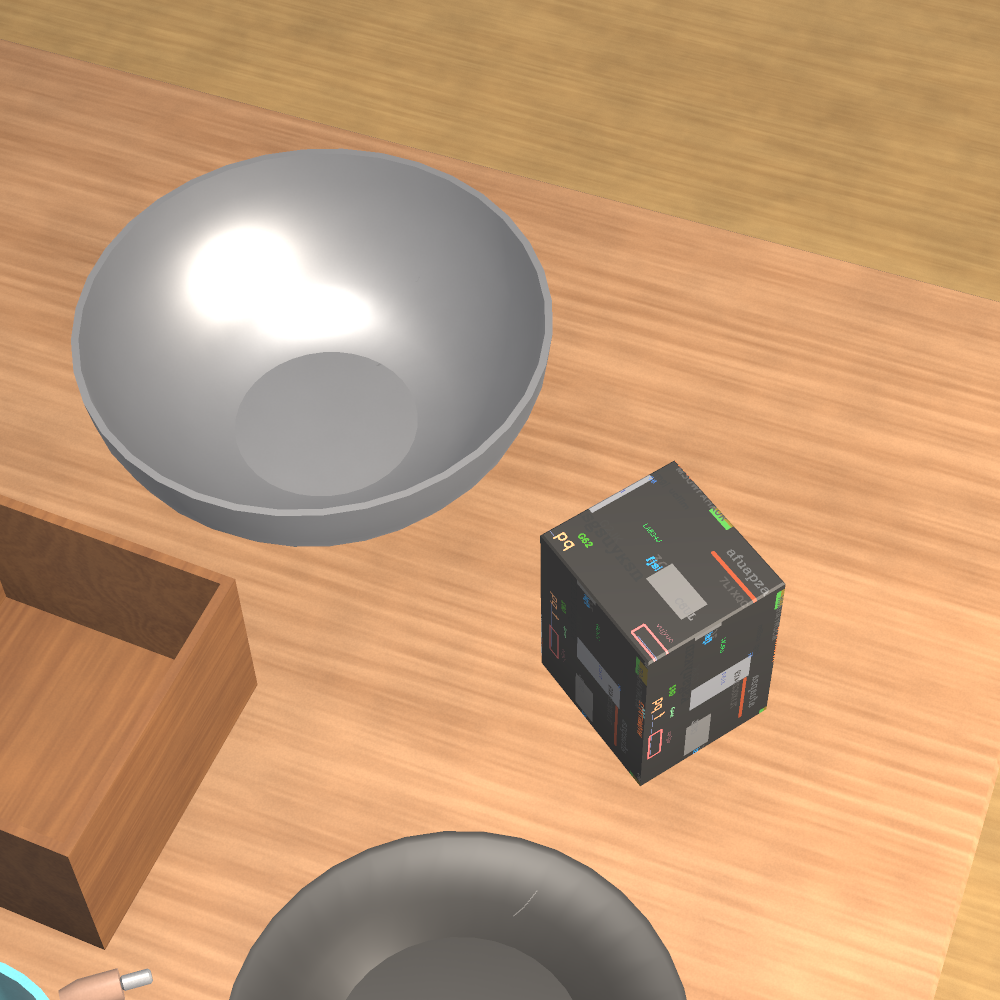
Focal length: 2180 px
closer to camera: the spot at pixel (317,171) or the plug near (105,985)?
the plug near (105,985)
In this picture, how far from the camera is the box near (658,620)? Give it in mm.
~757 mm
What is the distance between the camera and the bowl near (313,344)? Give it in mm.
~941 mm
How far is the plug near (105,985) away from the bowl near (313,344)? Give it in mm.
~302 mm
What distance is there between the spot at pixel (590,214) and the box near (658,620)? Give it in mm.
~290 mm
